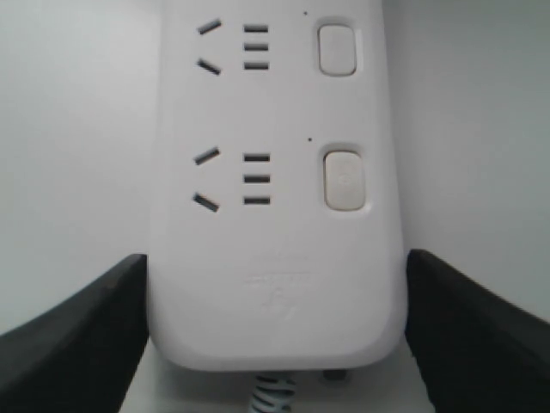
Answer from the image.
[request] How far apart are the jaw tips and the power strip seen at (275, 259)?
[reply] 0.019 m
